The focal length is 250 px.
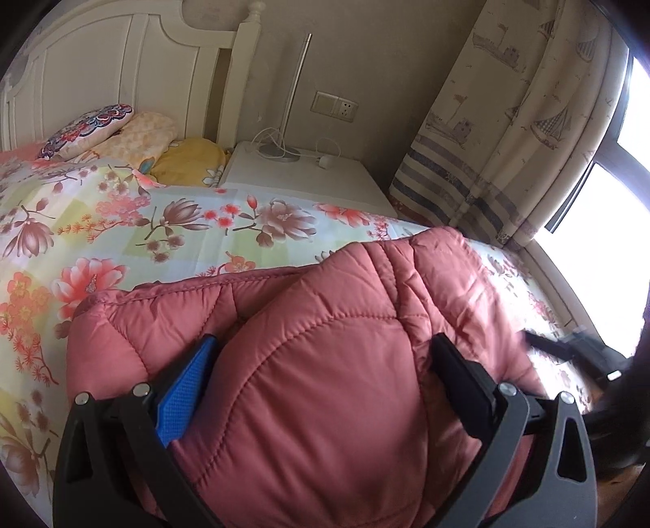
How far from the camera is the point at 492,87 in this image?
502mm

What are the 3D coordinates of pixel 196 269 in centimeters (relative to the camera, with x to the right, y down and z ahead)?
(-11.8, 0.2, 21.2)

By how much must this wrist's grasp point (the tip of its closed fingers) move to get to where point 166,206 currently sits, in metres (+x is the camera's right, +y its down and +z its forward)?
(-0.191, -0.108, 0.125)

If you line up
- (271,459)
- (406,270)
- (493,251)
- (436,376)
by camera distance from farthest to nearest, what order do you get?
(493,251)
(406,270)
(436,376)
(271,459)

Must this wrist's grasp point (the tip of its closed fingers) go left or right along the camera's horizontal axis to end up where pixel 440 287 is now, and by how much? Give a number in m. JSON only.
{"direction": "right", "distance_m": 0.061}

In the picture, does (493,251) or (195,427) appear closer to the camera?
(195,427)

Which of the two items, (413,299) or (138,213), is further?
(138,213)

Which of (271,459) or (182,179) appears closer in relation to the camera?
(271,459)

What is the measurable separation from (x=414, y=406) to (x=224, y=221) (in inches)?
10.24

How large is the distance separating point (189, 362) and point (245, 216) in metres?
0.23

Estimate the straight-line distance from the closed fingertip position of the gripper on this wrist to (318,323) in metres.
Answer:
0.04

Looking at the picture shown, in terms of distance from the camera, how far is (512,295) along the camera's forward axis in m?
0.36

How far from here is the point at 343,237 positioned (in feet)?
1.02

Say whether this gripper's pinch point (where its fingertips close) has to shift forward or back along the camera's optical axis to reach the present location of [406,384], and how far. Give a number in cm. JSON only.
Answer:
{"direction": "back", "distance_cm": 4.3}

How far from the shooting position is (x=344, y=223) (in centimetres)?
33.6

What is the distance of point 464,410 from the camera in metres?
0.07

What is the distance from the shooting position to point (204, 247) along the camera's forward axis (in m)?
0.23

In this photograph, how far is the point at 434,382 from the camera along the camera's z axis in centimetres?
9.1

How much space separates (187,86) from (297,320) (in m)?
0.97

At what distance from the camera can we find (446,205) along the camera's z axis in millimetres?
750

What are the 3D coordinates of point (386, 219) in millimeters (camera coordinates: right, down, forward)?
(98, -75, 383)

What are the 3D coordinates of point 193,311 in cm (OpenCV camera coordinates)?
(-6.4, 2.2, 11.1)

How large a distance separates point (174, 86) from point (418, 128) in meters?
1.01

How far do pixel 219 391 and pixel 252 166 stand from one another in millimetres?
759

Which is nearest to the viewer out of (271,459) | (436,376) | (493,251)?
(271,459)

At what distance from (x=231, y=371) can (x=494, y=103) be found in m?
0.91

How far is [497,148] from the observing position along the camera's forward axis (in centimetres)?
52.3
